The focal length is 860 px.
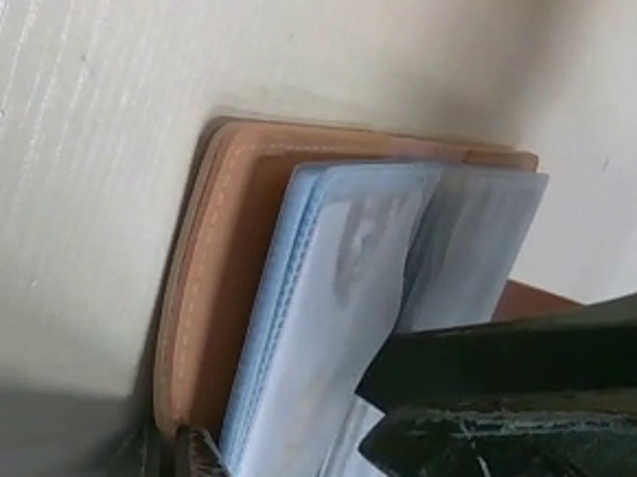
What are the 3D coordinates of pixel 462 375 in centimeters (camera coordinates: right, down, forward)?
(3.3, 3.2, 20.7)

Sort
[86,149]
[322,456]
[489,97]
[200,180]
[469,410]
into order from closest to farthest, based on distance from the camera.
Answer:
[86,149]
[200,180]
[469,410]
[322,456]
[489,97]

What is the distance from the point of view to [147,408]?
143 millimetres

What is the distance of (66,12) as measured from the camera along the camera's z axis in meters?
0.098

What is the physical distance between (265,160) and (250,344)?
3.4cm

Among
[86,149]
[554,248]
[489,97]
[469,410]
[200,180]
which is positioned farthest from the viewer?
[554,248]

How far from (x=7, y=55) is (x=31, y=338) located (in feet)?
0.127

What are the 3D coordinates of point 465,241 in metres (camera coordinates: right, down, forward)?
(0.036, 0.001, 0.227)

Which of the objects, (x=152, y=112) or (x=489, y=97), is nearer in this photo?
(x=152, y=112)

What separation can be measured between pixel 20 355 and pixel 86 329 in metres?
0.012

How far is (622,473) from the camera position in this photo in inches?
6.86

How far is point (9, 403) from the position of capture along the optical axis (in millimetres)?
112

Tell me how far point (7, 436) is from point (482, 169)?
0.471ft

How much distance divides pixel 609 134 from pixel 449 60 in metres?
0.187

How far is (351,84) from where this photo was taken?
0.163m

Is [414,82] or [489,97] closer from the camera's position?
[414,82]

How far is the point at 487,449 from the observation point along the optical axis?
0.174 meters

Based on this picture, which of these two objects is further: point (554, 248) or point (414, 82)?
point (554, 248)

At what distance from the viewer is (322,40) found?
0.489 ft

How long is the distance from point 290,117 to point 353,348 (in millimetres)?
62

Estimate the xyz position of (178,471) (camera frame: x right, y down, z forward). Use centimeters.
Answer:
(-2.0, 3.3, 11.9)

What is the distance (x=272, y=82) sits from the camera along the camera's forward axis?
14.0 centimetres

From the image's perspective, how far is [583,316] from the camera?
0.214m
